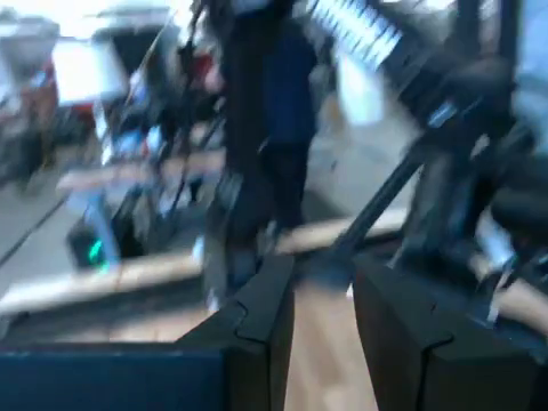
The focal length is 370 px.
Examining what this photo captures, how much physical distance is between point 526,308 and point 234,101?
0.455 meters

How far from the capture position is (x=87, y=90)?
175.6 centimetres

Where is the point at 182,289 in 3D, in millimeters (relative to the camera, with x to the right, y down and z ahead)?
(-144, 133, 591)

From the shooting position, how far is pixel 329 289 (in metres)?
0.564

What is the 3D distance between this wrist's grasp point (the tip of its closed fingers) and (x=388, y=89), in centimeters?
20.5

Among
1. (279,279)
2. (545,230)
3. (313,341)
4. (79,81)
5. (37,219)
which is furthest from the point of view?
(37,219)

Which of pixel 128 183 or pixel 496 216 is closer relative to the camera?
pixel 496 216

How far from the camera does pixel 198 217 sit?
265.0 centimetres

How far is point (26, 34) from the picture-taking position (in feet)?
11.405

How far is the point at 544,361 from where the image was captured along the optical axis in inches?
1.57

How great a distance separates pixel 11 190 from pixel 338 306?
15.682 ft

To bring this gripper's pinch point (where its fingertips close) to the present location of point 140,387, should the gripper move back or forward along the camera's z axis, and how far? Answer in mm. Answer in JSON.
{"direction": "back", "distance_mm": 73}

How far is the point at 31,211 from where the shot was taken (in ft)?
11.727

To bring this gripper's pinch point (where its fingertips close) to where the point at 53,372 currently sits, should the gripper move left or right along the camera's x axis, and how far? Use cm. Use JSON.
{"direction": "left", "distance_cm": 3.7}

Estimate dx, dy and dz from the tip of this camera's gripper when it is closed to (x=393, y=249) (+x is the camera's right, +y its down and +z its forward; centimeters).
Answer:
(18.7, 5.5, 51.0)

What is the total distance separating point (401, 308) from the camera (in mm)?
76

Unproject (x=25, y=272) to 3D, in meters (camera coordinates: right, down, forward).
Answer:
(-1.675, 0.453, 2.570)

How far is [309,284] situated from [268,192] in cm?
18.0

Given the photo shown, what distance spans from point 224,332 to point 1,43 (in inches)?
178.43

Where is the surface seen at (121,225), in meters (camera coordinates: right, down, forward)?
(-0.955, 0.127, 2.376)

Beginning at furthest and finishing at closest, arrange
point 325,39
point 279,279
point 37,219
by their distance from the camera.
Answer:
point 37,219 → point 325,39 → point 279,279

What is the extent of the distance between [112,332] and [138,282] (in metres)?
0.106

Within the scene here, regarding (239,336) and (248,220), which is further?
(248,220)

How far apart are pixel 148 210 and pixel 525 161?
8.012ft

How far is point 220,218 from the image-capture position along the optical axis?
1.651 ft

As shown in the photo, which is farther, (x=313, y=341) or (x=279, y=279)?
(x=313, y=341)

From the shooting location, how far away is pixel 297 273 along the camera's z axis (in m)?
0.585
